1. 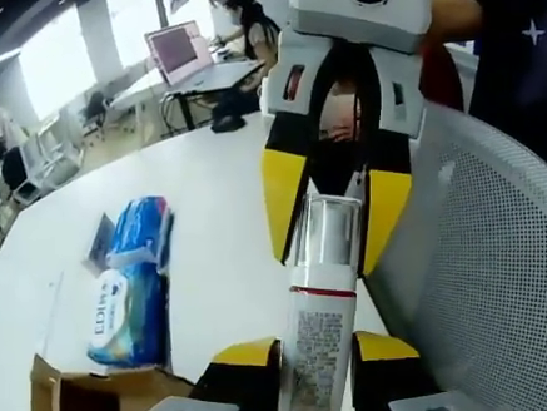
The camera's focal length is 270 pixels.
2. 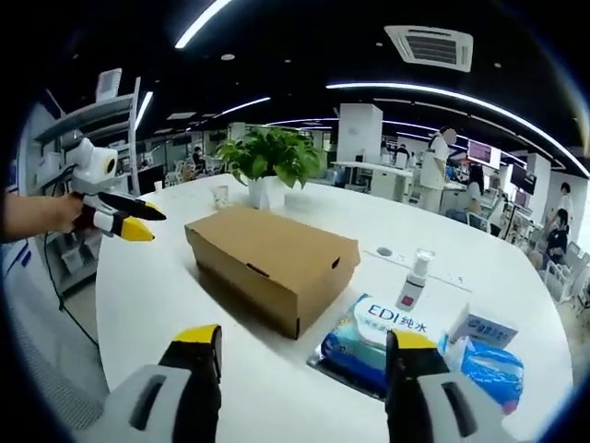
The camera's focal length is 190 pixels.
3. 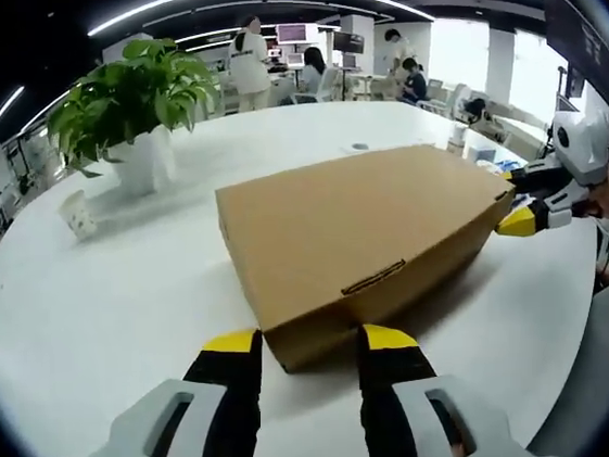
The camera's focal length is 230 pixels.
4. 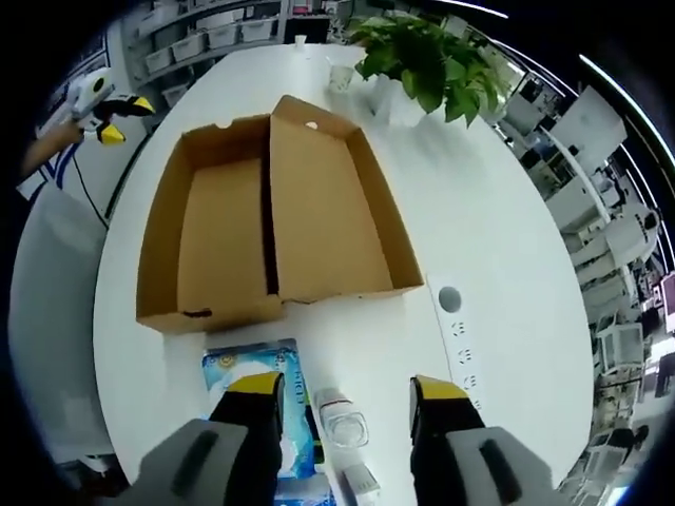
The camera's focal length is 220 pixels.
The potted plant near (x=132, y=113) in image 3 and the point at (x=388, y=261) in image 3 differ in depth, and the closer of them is the point at (x=388, y=261) in image 3.
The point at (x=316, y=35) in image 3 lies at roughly 97 in from the camera.
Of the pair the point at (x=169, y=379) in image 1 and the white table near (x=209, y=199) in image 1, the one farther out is the white table near (x=209, y=199) in image 1.
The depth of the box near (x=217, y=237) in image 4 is 11 in.
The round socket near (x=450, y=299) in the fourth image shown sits 12 in from the camera.
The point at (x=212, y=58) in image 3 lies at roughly 181 in from the camera.
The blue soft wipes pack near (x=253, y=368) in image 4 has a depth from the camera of 7 in.
